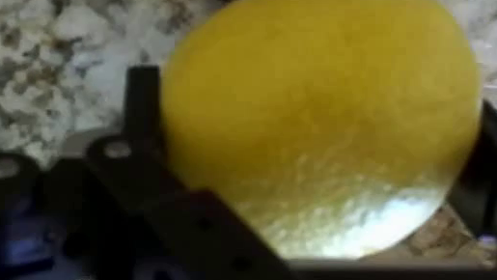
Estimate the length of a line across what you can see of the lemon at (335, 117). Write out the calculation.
Real size ≈ 5.8 cm
Opposite edges: (166, 142), (481, 97)
Apparent size = sqrt((481 - 166)^2 + (142 - 97)^2) = 318 px
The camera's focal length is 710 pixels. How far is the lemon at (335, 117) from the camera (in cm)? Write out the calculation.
Depth = focal length * real size / apparent size = 710 * 5.8 / 318 = 12.9 cm
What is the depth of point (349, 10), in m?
0.12
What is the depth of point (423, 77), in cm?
12.2
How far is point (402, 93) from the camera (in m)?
0.12
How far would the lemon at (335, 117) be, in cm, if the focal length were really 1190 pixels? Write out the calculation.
Depth = focal length * real size / apparent size = 1190 * 5.8 / 318 = 21.7 cm
